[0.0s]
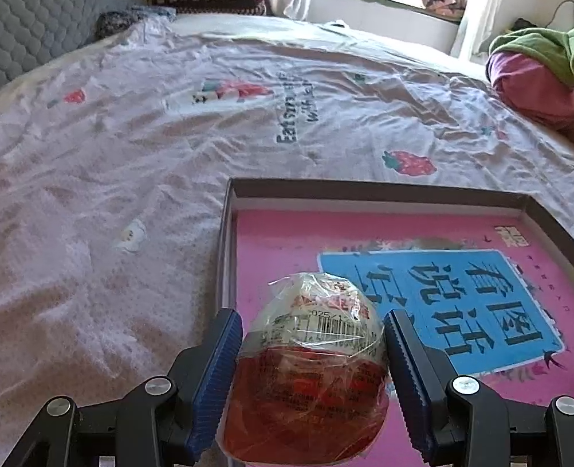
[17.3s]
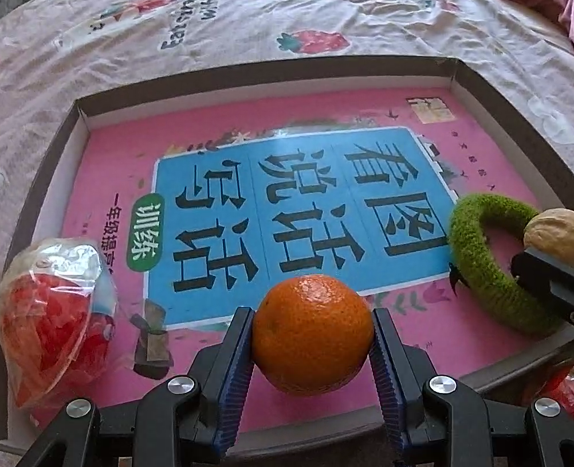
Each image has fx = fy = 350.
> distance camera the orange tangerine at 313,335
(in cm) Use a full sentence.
From the viewpoint of this photo, the orange tangerine at 313,335 is 9.6 cm away.
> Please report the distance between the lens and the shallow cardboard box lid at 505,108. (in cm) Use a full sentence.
The camera sees the shallow cardboard box lid at 505,108 at a depth of 20.5 cm.
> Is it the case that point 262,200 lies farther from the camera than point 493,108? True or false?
false
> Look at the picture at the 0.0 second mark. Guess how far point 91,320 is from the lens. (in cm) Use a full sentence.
The distance from the camera to point 91,320 is 17.5 cm.
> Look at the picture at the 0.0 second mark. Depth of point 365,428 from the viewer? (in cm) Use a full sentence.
Point 365,428 is at a depth of 9.1 cm.
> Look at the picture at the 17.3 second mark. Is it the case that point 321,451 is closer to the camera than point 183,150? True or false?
true
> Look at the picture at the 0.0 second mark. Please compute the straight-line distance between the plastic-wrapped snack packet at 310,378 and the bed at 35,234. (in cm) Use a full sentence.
The distance of the plastic-wrapped snack packet at 310,378 from the bed at 35,234 is about 23.1 cm.
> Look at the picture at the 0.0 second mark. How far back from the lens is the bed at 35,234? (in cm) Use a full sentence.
The distance from the camera to the bed at 35,234 is 21.3 cm.
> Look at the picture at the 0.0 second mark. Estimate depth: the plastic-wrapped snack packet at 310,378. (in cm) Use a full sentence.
The camera depth at the plastic-wrapped snack packet at 310,378 is 9.0 cm.
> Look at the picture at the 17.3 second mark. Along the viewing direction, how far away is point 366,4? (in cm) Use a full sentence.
In camera coordinates, point 366,4 has a depth of 39.6 cm.
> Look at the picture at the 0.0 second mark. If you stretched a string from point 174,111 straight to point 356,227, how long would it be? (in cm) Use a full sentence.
The segment joining point 174,111 and point 356,227 has a length of 27.5 cm.
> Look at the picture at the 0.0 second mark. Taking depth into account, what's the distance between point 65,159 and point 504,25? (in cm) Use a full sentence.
Measured in 3D, the distance from point 65,159 to point 504,25 is 336.8 cm.
